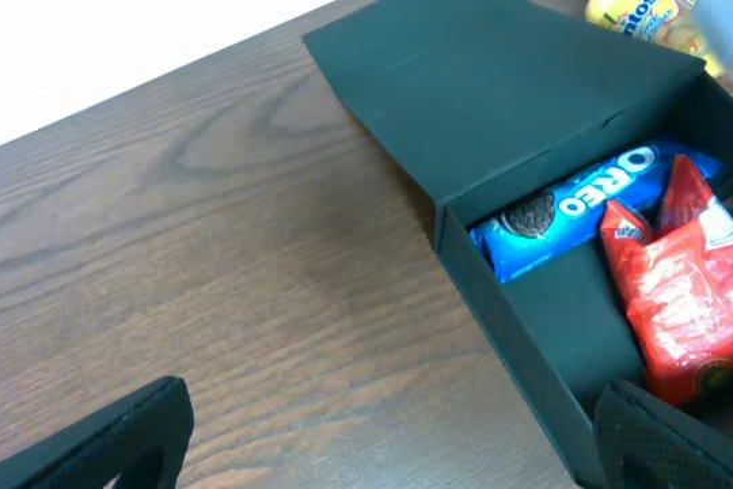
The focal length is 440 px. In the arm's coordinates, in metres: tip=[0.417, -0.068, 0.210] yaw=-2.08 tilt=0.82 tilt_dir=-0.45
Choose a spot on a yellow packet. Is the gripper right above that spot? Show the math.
Yellow packet: at (654, 21)
Going straight down, the gripper lands at: (404, 410)
Gap right in the image ≈ 0.193 m
Gap up in the image ≈ 0.280 m
Image right, in the arm's axes = (cos(yaw), sin(yaw)) = (cos(-2.08), sin(-2.08)) = (-0.487, -0.873)
Image up, in the arm's axes = (-sin(yaw), cos(yaw)) = (0.873, -0.487)
Move = gap right * image right + gap up * image up = 0.193 * (-0.487, -0.873) + 0.280 * (0.873, -0.487) = (0.150, -0.305) m
Goal = tip + move = (0.417, -0.068) + (0.150, -0.305) = (0.567, -0.373) m
Distance to move = sqrt(0.150^2 + (-0.305)^2) = 0.340 m
Lined up (within 0.02 m)? 0.340 >= 0.02, so no
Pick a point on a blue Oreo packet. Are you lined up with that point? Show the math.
Blue Oreo packet: at (546, 223)
Going straight down, the gripper lands at: (404, 410)
Gap right in the image ≈ 0.097 m
Gap up in the image ≈ 0.121 m
Image right, in the arm's axes = (cos(yaw), sin(yaw)) = (cos(-2.08), sin(-2.08)) = (-0.487, -0.873)
Image up, in the arm's axes = (-sin(yaw), cos(yaw)) = (0.873, -0.487)
Move = gap right * image right + gap up * image up = 0.097 * (-0.487, -0.873) + 0.121 * (0.873, -0.487) = (0.058, -0.144) m
Goal = tip + move = (0.417, -0.068) + (0.058, -0.144) = (0.475, -0.212) m
Distance to move = sqrt(0.058^2 + (-0.144)^2) = 0.155 m
Lined up (within 0.02 m)? 0.155 >= 0.02, so no
